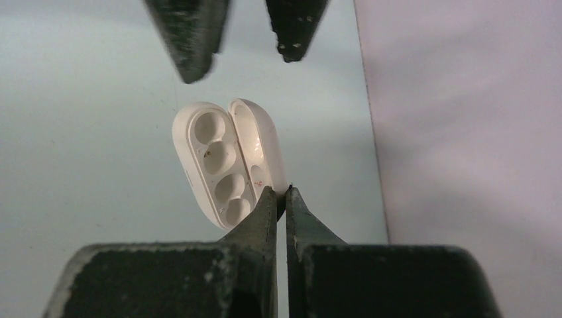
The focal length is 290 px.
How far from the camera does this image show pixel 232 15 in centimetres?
48.8

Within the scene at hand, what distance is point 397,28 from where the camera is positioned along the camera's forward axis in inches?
22.34

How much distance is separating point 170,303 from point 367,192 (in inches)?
22.08

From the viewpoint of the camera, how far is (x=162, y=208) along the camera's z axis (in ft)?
1.222

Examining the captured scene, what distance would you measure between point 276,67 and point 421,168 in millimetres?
320

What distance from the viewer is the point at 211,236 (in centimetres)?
39.6

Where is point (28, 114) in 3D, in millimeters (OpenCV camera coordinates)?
(-292, -52, 323)

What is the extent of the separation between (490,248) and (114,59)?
1.961ft

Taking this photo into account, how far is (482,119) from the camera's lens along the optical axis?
0.432m

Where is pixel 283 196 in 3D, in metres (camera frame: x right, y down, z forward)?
(0.000, 0.016, 0.130)

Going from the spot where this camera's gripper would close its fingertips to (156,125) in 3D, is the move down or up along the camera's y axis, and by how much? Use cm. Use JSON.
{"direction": "up", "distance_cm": 6.5}

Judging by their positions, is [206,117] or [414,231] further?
[414,231]

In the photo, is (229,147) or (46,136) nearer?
(229,147)

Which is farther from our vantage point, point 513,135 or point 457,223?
point 457,223

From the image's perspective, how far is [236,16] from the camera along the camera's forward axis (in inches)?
19.35

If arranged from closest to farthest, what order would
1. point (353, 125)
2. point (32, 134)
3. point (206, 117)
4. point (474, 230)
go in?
point (206, 117), point (32, 134), point (474, 230), point (353, 125)

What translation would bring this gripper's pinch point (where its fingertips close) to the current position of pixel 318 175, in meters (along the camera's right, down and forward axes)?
(0.063, 0.010, 0.359)

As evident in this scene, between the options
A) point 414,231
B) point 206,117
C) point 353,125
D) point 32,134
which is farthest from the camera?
point 353,125

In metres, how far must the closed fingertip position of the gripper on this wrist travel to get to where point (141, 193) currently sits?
0.282

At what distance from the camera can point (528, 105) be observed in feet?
1.265

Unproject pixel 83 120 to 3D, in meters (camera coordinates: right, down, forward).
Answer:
(-0.247, -0.048, 0.348)

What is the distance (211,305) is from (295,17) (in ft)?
0.434

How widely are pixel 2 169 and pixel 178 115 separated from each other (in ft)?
1.038

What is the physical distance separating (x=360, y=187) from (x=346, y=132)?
0.369 feet

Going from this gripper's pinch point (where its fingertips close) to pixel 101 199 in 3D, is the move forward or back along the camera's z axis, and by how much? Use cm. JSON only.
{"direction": "forward", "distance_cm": 19.2}

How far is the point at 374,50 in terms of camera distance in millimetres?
618

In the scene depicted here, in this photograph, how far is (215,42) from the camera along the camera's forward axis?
87 mm
